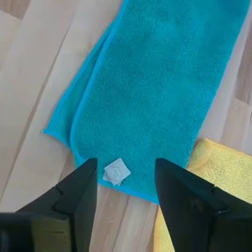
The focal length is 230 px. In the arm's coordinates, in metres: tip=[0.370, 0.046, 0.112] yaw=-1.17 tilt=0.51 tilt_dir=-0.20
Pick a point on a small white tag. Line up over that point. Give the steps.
Small white tag: at (117, 171)
Spot straight below the gripper: (78, 152)
Offset right in the picture ≈ 0.041 m
Offset up in the picture ≈ -0.019 m
Picture right, in the arm's axes = (cos(yaw), sin(yaw)) = (cos(-1.17), sin(-1.17)) = (0.390, -0.921)
Picture up, in the arm's axes = (-sin(yaw), cos(yaw)) = (0.921, 0.390)
Move = offset right × picture right + offset up × picture up = 0.041 × (0.390, -0.921) + (-0.019) × (0.921, 0.390) = (-0.002, -0.045) m
Target = tip + move = (0.370, 0.046) + (-0.002, -0.045) = (0.368, 0.001) m
Length of the move = √((-0.002)² + (-0.045)²) = 0.045 m
Lined up already (within 0.02 m)? 0.045 ≥ 0.02, so no
